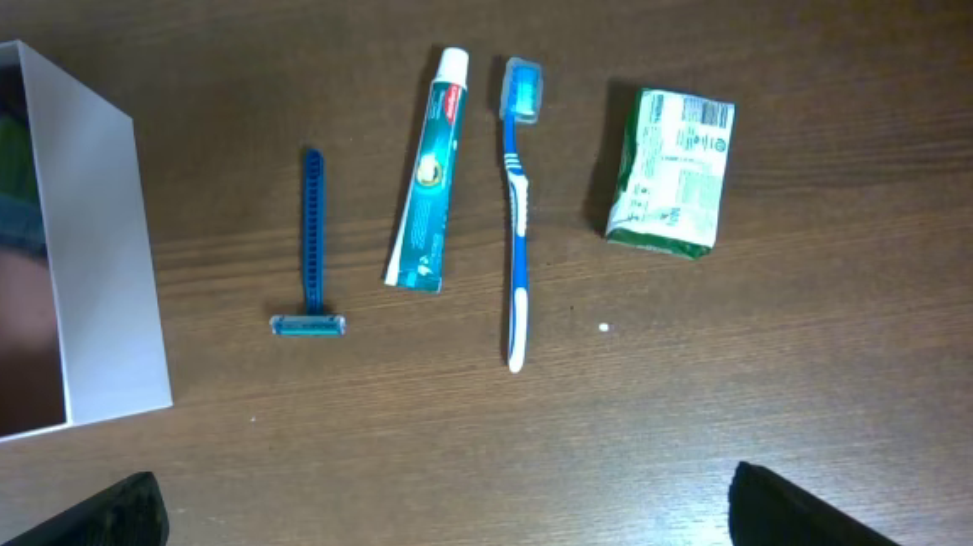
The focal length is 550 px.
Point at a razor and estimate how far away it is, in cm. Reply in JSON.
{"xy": [310, 245], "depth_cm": 33.9}
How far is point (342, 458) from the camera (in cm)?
33.4
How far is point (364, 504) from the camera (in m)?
0.331
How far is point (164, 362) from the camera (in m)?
0.344
